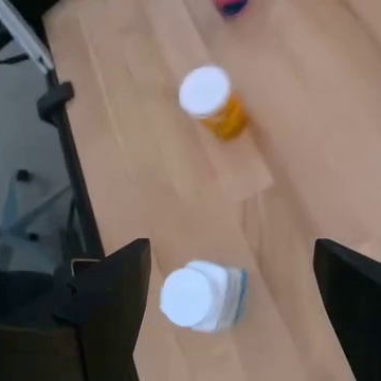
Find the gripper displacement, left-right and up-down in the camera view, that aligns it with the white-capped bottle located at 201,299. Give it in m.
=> 0.012 metres to the left, 0.090 metres down
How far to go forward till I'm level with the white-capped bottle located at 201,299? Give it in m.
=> 0.094 metres
